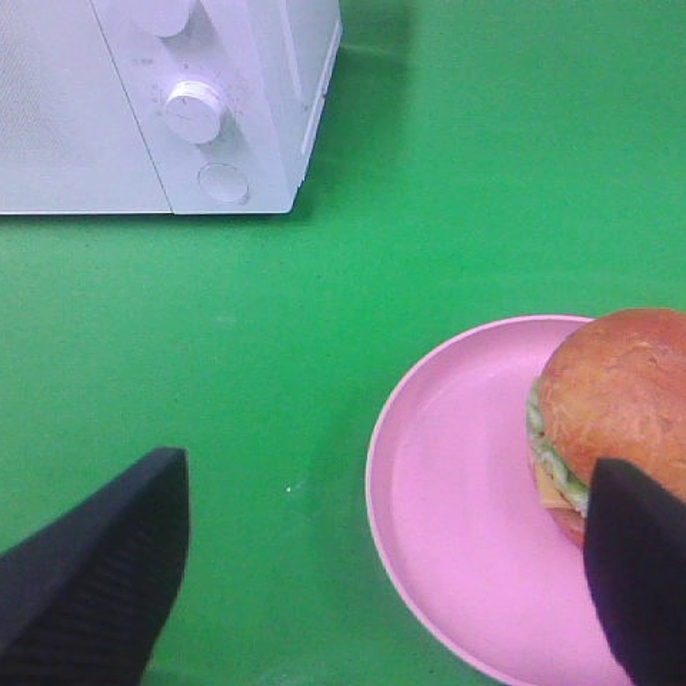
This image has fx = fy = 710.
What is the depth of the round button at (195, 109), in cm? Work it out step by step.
Actual span ≈ 3.8 cm
Endpoints: (181, 138), (208, 86)
Apparent span = sqrt((208 - 181)^2 + (138 - 86)^2) = 59 px
Distance from the camera = focal length * actual span / apparent span = 710 * 3.8 / 59 = 45.7 cm
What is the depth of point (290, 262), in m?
0.52
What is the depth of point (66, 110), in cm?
48.3
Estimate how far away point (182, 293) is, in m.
0.50
